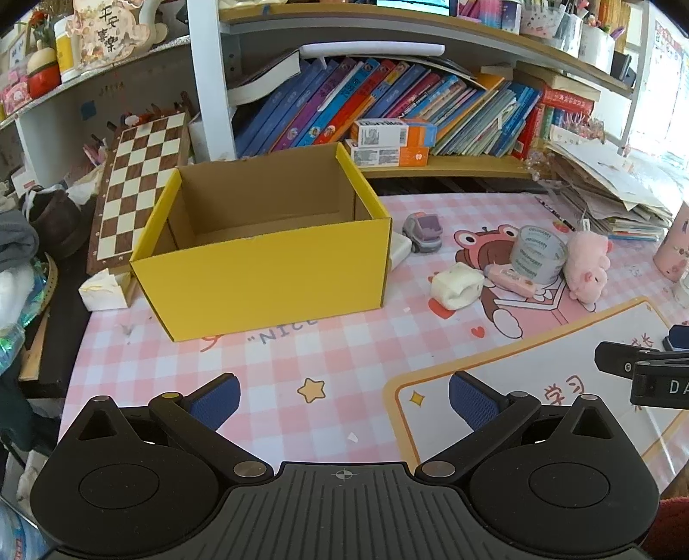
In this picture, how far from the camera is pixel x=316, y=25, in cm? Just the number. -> 40.7
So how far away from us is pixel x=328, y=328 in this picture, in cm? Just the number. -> 34.3
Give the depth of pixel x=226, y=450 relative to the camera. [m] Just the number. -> 0.065
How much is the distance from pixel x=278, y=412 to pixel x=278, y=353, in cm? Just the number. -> 6.6
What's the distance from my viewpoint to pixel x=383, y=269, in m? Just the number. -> 0.321
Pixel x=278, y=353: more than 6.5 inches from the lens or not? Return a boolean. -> true
